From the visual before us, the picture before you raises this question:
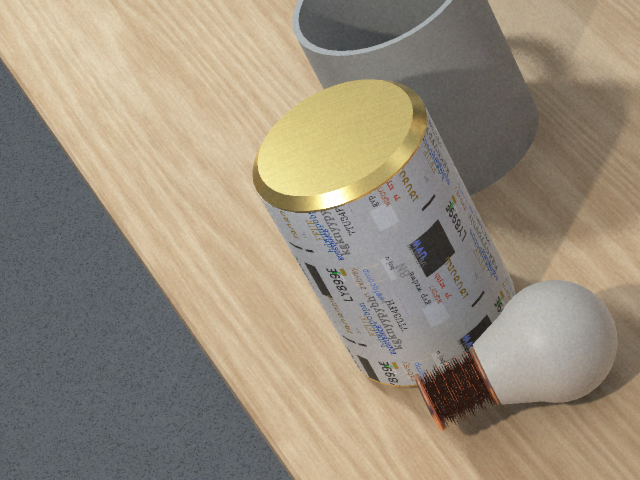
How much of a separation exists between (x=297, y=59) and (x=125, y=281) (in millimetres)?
1019

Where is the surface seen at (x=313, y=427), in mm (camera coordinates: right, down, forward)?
(-3, 77, 1037)

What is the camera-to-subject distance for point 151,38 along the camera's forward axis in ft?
4.268

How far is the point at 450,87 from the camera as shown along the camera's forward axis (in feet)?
3.512

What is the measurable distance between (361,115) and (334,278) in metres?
0.065

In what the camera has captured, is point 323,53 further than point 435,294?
Yes

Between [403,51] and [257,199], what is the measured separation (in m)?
0.142

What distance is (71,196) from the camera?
2360mm

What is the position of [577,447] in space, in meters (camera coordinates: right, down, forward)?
(0.099, 0.080, 0.968)

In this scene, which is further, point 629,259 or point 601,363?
point 629,259

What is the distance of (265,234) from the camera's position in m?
1.143

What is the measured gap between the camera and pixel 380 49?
3.450 feet

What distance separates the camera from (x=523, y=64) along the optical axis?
1.157 m

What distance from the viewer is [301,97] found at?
47.61 inches

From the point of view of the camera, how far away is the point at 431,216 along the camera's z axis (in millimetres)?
979

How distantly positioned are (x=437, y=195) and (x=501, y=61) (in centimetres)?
13.0
